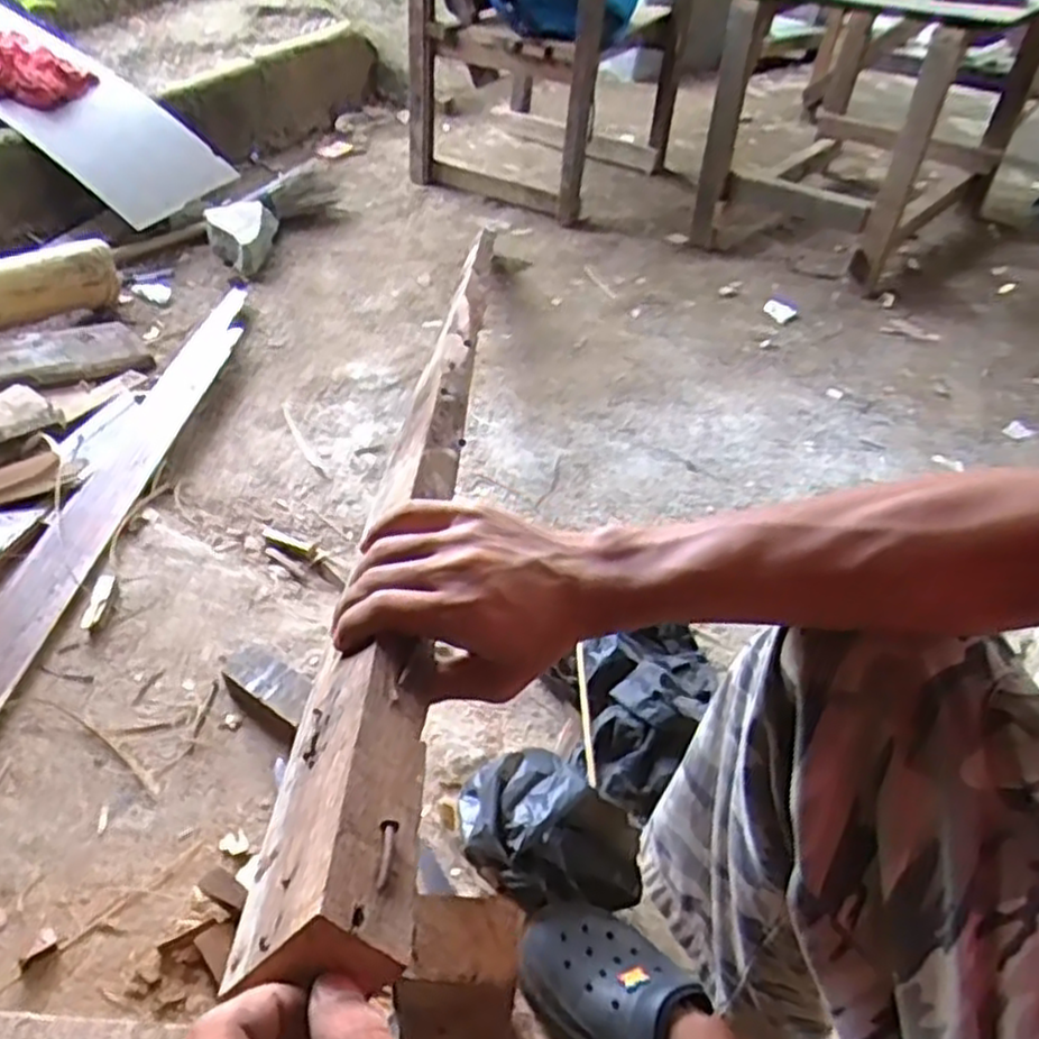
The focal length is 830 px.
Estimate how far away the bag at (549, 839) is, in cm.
83.1
